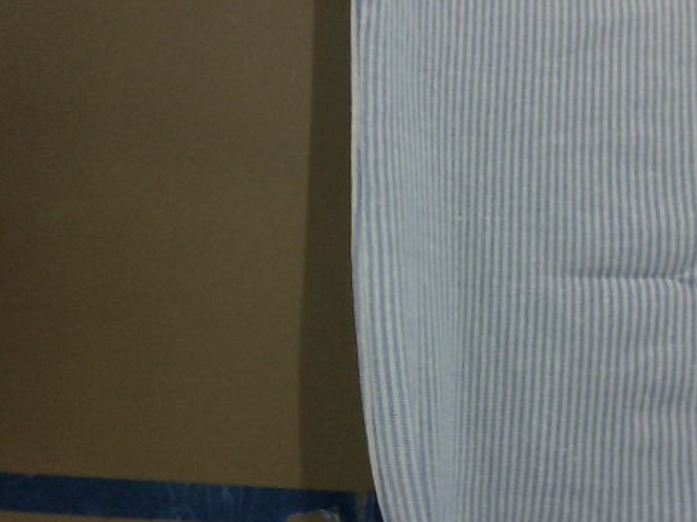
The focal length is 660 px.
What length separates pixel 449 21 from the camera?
221 millimetres

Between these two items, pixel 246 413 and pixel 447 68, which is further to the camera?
pixel 447 68

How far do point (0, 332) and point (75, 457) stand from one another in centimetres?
4.3

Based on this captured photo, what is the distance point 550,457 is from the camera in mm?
197

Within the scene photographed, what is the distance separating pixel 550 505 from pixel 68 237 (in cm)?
16.5

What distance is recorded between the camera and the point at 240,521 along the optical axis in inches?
7.63

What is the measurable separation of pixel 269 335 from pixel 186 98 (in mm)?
79

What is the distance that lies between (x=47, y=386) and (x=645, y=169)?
197 millimetres

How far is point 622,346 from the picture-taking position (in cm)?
20.2

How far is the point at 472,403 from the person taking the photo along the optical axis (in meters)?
0.200

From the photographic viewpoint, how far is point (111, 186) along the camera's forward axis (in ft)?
0.677

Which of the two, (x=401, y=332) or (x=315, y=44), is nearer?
(x=401, y=332)

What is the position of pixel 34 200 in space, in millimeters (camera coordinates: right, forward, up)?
(-96, 206, 18)

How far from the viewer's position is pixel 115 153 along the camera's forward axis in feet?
0.682

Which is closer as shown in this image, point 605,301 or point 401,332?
point 401,332

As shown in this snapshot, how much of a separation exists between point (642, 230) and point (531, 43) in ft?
0.237

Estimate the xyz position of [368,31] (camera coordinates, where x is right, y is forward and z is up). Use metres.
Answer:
(0.006, 0.211, 0.074)

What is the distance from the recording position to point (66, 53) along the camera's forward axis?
0.213m

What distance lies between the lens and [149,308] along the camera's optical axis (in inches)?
7.90

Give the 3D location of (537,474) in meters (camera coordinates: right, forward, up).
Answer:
(0.057, 0.196, -0.064)

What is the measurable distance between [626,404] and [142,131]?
0.567 feet
